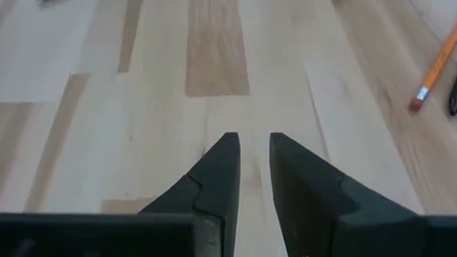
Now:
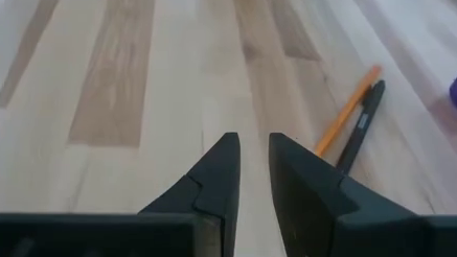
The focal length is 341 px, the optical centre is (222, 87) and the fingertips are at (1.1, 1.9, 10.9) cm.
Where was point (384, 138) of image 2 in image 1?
out of view
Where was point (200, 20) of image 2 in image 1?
out of view
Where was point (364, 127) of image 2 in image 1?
out of view
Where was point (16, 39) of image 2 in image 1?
[120, 15]
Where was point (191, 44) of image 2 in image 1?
out of view
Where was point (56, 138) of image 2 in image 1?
[175, 93]
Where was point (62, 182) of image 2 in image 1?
[188, 129]
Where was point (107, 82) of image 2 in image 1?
[207, 41]
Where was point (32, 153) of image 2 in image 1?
[158, 107]
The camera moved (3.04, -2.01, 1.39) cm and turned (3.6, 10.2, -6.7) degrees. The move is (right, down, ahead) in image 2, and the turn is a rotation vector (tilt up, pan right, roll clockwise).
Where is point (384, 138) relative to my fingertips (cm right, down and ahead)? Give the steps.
In image 1: out of view, so can't triangulate
Estimated depth ≈ 28.2 cm
Right of the camera = (x − centre x) × depth ÷ focal length = (384 − 222) × 28.2 ÷ 341 = 13.4 cm
Down from the camera = (y − centre y) × depth ÷ focal length = (138 − 87) × 28.2 ÷ 341 = 4.2 cm
From the fingertips = (right, down, depth) − fingertips = (13.4, 4.2, 28.2) − (1.1, 1.9, 10.9) = (12.3, 2.3, 17.3) cm
If I closed now, would that point be between the fingertips? no
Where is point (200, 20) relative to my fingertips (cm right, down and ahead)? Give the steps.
In image 1: out of view, so can't triangulate
Estimated depth ≈ 35.0 cm
Right of the camera = (x − centre x) × depth ÷ focal length = (200 − 222) × 35.0 ÷ 341 = -2.3 cm
Down from the camera = (y − centre y) × depth ÷ focal length = (20 − 87) × 35.0 ÷ 341 = -6.9 cm
From the fingertips = (right, down, depth) − fingertips = (-2.3, -6.9, 35.0) − (1.1, 1.9, 10.9) = (-3.4, -8.8, 24.1) cm
If I closed now, would that point be between the fingertips? no
